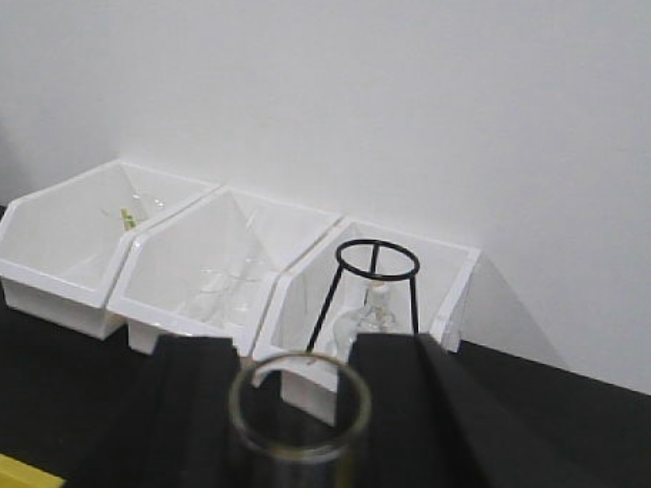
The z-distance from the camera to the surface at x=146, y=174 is 89.2 centimeters.
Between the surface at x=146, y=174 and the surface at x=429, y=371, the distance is 82.8 centimeters.
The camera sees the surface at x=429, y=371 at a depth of 10.8 centimeters.
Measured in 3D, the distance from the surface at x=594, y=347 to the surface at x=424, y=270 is 19.3 centimeters.
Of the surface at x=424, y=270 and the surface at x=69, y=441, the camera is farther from the surface at x=424, y=270.
